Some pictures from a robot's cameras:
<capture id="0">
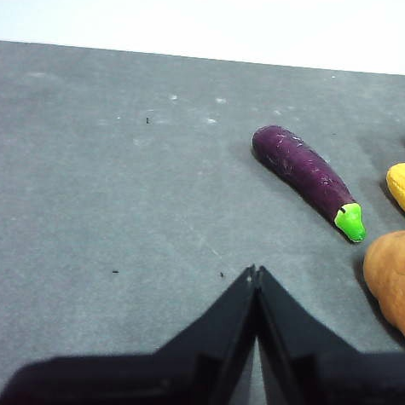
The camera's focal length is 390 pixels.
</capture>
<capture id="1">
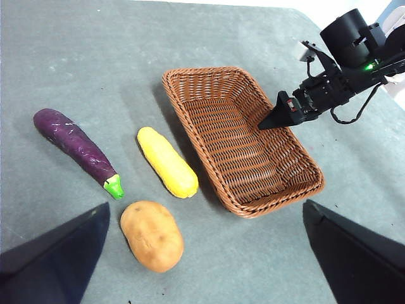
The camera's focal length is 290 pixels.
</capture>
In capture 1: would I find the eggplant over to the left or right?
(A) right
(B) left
(B)
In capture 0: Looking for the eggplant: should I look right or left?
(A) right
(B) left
(A)
